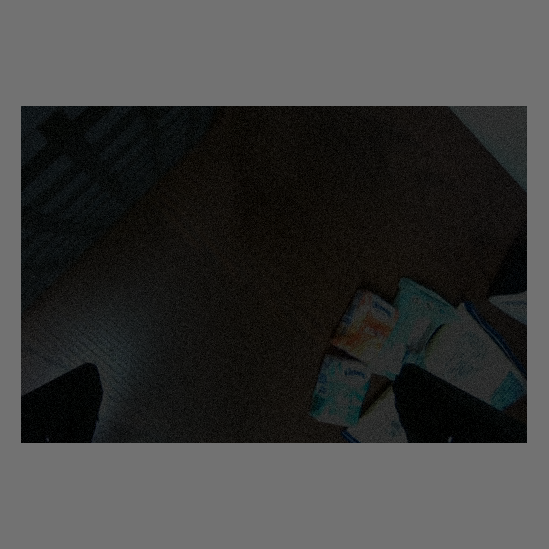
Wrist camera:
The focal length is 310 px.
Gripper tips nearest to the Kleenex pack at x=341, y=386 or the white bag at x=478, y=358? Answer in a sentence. Pretty sure it's the Kleenex pack.
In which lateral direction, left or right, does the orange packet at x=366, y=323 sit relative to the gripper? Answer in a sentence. Pretty sure it's right.
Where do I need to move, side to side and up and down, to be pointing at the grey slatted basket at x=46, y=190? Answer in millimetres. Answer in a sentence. That's 88 mm left and 47 mm up.
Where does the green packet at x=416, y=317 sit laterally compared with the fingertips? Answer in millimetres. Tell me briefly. For the green packet at x=416, y=317: 202 mm right.
